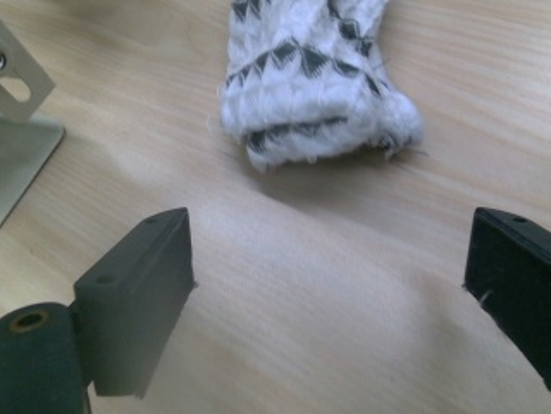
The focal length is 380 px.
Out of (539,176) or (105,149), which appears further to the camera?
(105,149)

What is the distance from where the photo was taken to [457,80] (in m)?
0.16

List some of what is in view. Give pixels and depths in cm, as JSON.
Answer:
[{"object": "rolled-up patterned sock", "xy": [315, 78], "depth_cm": 12.3}]

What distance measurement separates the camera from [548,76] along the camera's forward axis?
15.3 centimetres

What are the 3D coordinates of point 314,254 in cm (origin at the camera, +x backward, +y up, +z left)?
(-12.9, -1.6, -1.4)

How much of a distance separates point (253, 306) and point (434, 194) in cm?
7.6

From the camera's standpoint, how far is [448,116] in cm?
14.9

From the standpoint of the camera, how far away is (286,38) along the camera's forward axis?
132 millimetres

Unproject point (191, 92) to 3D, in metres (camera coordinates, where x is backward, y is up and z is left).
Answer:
(-0.170, 0.052, 0.037)

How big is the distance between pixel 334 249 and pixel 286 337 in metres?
0.03

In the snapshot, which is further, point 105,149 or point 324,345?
point 105,149

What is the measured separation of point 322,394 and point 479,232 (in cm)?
6.4

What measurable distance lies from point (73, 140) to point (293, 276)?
4.44 inches

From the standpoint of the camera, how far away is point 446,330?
113mm

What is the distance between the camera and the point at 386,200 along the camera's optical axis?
0.14m

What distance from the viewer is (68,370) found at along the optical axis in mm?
51

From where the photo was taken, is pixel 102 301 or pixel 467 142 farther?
pixel 467 142

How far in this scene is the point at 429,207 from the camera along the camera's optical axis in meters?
0.13
